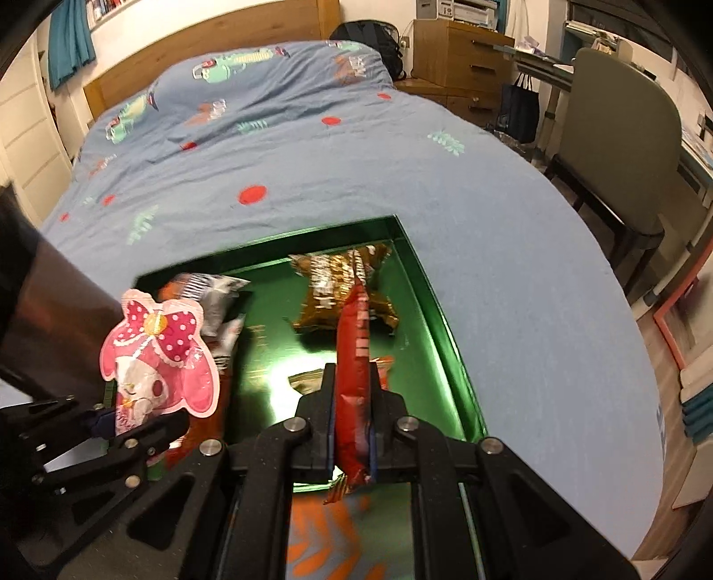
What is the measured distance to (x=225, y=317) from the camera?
9.41 inches

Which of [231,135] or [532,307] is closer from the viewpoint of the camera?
[532,307]

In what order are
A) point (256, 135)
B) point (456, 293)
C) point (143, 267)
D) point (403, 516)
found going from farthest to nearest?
1. point (256, 135)
2. point (143, 267)
3. point (456, 293)
4. point (403, 516)

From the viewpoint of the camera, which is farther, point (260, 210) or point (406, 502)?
point (260, 210)

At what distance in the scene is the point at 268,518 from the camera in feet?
0.13

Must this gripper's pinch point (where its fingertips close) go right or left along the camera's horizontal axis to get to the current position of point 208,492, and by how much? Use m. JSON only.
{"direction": "left", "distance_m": 0.033}

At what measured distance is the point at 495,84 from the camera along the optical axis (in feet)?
3.40

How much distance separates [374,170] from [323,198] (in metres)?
0.09

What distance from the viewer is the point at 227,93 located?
0.69m

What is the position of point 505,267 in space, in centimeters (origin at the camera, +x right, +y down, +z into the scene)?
(16.0, -3.2, 24.6)

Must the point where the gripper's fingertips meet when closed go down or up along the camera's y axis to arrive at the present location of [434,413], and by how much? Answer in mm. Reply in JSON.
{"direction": "down", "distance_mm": 47}

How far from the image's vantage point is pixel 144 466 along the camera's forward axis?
8.2 centimetres

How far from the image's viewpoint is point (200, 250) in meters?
0.29

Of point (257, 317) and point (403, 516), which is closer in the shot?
point (403, 516)

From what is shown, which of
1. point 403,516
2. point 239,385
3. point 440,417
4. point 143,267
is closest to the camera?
point 403,516

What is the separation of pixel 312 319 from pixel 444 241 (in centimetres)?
16.2

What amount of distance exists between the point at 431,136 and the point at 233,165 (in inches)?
14.31

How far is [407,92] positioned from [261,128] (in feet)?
3.37

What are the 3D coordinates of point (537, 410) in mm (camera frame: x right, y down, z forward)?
(149, 88, 165)

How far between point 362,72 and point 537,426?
1043mm

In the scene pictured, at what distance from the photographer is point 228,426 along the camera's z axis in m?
0.18

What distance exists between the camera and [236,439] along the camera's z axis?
17.6 centimetres

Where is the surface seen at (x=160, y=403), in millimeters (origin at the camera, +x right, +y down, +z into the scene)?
(-107, 60, 120)

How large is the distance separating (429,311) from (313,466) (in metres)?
0.17

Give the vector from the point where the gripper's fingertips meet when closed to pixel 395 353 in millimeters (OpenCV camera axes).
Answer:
(35, 7, 82)

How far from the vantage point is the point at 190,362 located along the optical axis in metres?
0.14

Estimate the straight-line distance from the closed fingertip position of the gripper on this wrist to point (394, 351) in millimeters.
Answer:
90
